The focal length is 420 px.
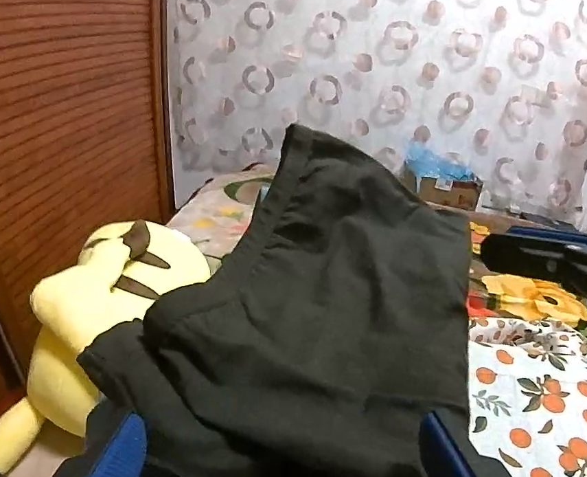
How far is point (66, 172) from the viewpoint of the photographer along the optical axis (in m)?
0.741

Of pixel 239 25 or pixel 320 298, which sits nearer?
pixel 320 298

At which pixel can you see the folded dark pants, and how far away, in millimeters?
(320, 328), 182 millimeters

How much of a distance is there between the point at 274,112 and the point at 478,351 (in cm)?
182.8

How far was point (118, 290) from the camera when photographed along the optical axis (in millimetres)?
551

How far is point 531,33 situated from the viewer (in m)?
1.585

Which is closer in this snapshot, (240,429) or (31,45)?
(240,429)

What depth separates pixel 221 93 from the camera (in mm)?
2023

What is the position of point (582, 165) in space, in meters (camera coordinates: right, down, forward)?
(1.424, -0.424, 1.742)

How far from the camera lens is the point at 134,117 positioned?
96.7 centimetres

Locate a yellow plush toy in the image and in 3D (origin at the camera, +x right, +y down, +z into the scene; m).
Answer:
(100, 315), at (-0.238, 0.088, 0.481)

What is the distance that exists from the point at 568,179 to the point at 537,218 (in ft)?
0.904

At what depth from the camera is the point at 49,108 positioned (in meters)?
0.657

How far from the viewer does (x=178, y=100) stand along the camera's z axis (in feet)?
6.828

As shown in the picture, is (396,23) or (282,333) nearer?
(282,333)

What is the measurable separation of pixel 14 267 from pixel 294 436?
0.678 metres

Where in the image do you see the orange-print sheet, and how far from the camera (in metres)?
[567, 438], 0.262 metres

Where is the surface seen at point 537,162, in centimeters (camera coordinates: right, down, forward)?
(118.0, -41.3, 181.6)

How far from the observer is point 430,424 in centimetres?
9.7
